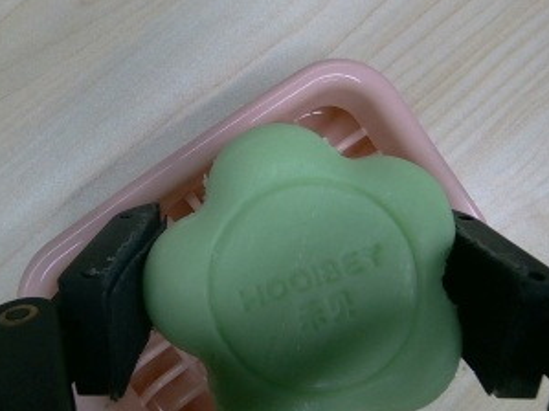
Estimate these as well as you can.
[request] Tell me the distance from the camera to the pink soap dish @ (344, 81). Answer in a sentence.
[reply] It's roughly 11.8 centimetres from the lens.
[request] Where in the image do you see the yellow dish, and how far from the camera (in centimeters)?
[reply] I'd need a view that shows the yellow dish, and this one doesn't.
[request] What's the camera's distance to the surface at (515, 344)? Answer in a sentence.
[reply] It's 7.0 centimetres away.
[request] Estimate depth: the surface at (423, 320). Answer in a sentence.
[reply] That's 7.5 centimetres.
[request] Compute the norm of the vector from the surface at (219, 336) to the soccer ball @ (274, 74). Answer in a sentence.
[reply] This photo doesn't show any soccer ball.
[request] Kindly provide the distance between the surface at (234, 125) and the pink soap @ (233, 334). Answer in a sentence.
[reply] I don't see a pink soap.
